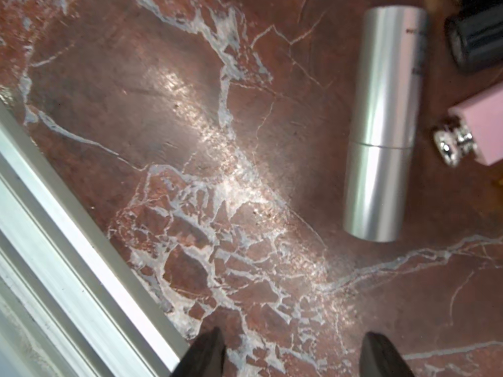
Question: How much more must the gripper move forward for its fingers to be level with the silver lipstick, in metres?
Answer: 0.044 m

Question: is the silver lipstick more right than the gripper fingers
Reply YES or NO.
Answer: YES

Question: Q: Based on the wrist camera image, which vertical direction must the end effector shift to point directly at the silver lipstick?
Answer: Up

